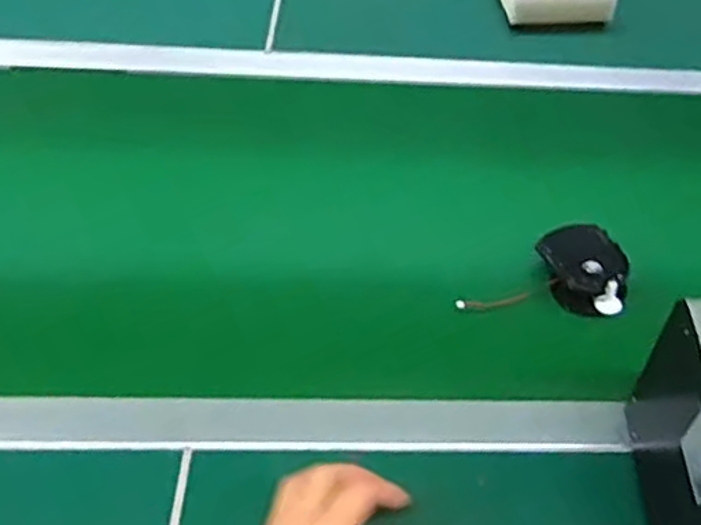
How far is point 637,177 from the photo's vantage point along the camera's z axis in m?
1.18

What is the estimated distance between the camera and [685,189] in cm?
115.5

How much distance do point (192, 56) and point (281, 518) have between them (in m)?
0.56

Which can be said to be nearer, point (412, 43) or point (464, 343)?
point (464, 343)

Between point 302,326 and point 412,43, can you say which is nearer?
point 302,326

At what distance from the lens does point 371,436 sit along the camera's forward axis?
565 millimetres

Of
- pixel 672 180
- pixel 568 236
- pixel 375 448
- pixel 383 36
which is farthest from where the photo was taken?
pixel 672 180

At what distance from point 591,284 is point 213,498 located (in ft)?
1.06

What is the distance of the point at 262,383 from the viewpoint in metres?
0.70

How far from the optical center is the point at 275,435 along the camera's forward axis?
570 mm

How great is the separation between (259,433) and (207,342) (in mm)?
150

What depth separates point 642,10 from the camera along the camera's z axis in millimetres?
1231

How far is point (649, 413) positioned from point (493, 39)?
1.791 feet

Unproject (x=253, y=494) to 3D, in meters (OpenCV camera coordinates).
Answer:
(-0.062, 0.152, 0.531)

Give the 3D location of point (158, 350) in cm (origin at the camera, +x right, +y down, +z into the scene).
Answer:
(-15.8, 7.4, 69.3)

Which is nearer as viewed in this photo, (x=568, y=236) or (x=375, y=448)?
(x=375, y=448)

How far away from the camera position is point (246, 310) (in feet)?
2.31

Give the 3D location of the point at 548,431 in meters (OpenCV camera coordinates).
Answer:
(0.141, 0.120, 0.556)

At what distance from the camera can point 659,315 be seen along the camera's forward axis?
121.6 cm

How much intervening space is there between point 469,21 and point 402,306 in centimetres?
41.3

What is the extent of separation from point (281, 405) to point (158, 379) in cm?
15.1

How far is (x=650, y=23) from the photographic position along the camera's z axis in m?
1.24

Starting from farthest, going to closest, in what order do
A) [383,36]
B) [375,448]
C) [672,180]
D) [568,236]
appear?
[672,180] > [383,36] > [568,236] > [375,448]
